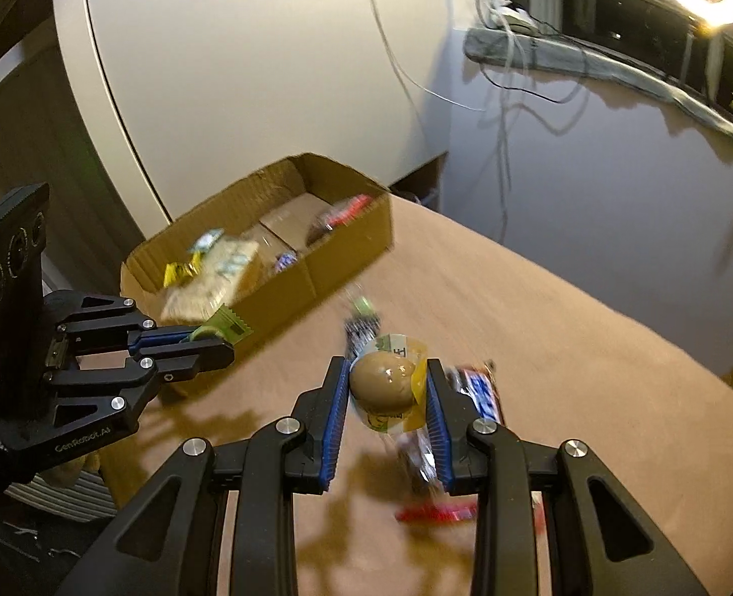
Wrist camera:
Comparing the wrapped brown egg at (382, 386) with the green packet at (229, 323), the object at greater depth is the green packet.
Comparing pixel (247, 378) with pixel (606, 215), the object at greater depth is pixel (606, 215).
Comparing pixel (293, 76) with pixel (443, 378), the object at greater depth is pixel (293, 76).
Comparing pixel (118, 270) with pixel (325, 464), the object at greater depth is pixel (118, 270).
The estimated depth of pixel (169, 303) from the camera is 245 mm.
